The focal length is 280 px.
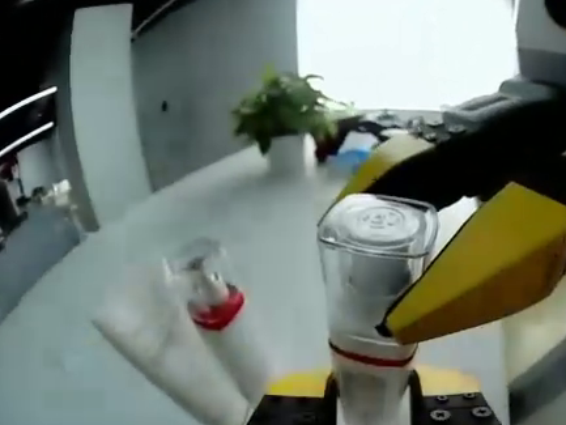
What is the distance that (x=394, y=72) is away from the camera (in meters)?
1.812

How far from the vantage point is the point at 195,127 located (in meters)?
2.744

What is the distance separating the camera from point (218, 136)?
270.3 cm

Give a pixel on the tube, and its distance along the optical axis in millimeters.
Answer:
(158,348), 132 millimeters

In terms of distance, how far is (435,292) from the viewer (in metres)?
0.046

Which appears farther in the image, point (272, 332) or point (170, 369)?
point (272, 332)

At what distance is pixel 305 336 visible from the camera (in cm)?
29.6

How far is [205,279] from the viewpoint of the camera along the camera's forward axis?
0.174 meters

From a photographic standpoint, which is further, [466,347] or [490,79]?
[490,79]

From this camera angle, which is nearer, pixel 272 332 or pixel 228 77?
pixel 272 332

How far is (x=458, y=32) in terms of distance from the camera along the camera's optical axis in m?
1.426

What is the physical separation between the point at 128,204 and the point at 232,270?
2.547 meters

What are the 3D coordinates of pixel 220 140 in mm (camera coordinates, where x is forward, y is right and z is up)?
(2711, -661, 724)

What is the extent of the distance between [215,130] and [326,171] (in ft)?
6.925

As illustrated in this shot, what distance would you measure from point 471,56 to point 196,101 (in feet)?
8.147

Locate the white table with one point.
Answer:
[72, 415]

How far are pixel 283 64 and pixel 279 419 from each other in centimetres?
251.2

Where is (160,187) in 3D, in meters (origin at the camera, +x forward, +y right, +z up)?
(3.152, -1.521, 0.336)

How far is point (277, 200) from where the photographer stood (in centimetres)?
71.5
